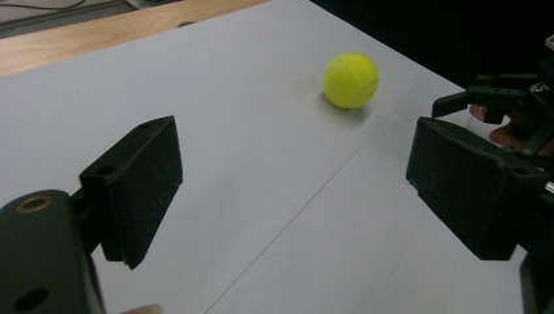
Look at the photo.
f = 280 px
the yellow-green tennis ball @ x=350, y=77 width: 6.3 cm
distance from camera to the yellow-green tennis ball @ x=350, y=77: 32.1 cm
